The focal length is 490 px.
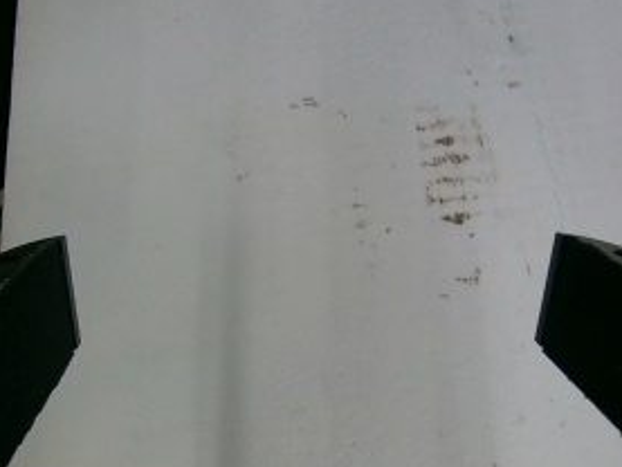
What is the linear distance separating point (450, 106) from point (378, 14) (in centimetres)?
7.1

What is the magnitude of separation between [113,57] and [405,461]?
0.26 metres

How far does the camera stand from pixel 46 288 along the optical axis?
0.269 ft

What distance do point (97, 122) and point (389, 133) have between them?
0.530 feet

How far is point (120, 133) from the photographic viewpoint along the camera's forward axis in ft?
0.82

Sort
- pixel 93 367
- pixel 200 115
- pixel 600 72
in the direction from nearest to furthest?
pixel 93 367
pixel 200 115
pixel 600 72

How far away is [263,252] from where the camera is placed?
0.25m

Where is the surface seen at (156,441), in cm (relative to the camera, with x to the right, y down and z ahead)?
(-7.2, 9.7, 22.1)

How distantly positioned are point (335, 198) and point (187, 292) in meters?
0.09

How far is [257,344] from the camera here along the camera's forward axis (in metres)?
0.24

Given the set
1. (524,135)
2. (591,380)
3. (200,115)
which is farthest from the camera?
(524,135)

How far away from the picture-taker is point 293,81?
27.7 centimetres

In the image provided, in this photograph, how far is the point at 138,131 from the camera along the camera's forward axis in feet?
0.83

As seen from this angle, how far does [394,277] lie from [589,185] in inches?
5.25

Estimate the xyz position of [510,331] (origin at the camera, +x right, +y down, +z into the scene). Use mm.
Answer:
(103, 51, 271)

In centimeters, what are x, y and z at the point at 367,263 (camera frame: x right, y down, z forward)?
(2.8, 1.6, 26.2)

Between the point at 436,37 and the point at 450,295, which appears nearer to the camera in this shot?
the point at 450,295

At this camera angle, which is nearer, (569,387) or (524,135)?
(569,387)

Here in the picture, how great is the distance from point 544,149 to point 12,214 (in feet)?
0.97

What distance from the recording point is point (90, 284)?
0.756 ft

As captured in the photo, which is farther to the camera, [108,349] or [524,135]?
[524,135]

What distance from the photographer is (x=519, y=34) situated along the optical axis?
316mm

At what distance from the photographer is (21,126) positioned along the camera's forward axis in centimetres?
24.0
